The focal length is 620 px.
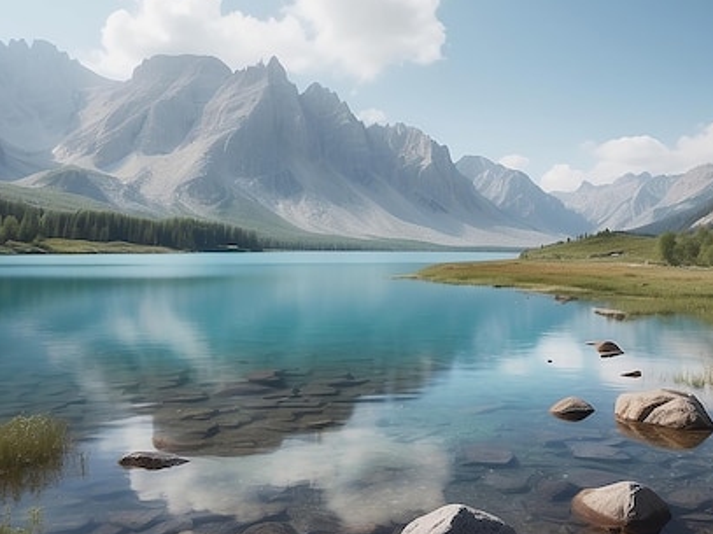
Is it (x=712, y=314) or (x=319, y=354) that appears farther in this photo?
(x=712, y=314)

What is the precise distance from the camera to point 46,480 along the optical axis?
18.1 metres

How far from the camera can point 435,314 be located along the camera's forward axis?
69.8m

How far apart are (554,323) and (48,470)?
50720 millimetres

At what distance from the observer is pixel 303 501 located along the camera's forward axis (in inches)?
662

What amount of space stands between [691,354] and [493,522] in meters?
33.6

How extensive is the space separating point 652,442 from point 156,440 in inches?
696

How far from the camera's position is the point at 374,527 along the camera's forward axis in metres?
15.1

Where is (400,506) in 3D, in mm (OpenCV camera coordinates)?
(1148, 6247, 16503)

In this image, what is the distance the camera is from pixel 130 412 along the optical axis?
2698 cm

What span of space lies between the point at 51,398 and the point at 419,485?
65.2 feet

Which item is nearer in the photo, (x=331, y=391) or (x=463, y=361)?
(x=331, y=391)

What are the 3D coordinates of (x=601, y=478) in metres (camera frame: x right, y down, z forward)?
(7.19, 6.20, 18.46)

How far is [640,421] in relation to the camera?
25.0 m

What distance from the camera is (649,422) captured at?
24.6 metres

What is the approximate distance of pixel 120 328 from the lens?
56.7 m

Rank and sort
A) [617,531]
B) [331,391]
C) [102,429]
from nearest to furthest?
1. [617,531]
2. [102,429]
3. [331,391]

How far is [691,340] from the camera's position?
1862 inches

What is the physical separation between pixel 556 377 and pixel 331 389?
42.7 feet

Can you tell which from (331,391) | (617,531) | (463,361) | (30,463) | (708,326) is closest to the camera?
(617,531)

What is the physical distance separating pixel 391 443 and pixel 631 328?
4057 cm

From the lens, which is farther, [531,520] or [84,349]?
[84,349]

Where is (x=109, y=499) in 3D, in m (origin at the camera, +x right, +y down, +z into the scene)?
(-6.51, 6.15, 16.80)
